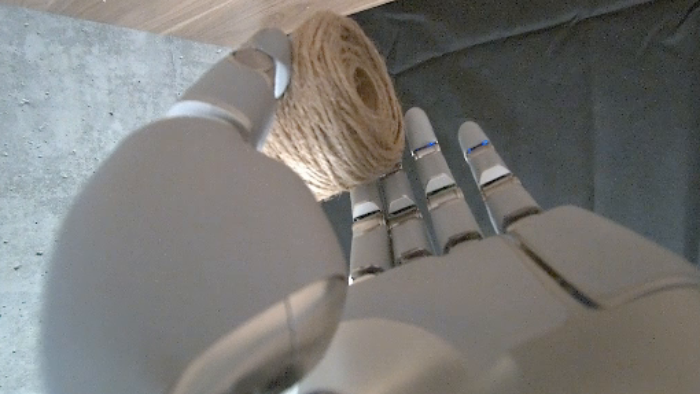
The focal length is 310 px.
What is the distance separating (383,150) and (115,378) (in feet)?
0.324

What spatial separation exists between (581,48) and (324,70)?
0.376 metres

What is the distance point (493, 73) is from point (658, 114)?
0.185 m

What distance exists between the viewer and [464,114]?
44.5 centimetres

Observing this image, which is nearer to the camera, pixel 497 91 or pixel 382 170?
pixel 382 170

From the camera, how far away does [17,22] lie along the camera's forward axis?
522 millimetres

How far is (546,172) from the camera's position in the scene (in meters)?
0.381

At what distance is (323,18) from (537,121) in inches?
14.37

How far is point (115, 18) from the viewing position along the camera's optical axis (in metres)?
0.567

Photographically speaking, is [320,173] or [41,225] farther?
[41,225]

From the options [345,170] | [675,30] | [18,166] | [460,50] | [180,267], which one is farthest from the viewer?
[18,166]

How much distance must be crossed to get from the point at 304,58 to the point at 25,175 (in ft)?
2.205

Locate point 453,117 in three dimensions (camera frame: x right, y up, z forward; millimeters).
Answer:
(163, 114, 460)

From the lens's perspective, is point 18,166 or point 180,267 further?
point 18,166

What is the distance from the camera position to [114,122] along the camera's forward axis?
2.047 ft

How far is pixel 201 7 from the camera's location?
0.518 meters

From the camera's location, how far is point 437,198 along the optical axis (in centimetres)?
12.4

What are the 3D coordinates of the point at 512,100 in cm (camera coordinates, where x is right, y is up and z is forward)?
(22.2, 12.0, 39.4)

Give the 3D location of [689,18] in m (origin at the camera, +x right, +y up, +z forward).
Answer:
(0.335, 0.162, 0.269)

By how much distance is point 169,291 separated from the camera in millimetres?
41

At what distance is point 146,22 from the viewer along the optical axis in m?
0.589

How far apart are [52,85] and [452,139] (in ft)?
2.224

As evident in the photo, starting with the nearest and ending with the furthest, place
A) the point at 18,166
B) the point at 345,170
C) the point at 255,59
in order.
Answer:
the point at 255,59, the point at 345,170, the point at 18,166
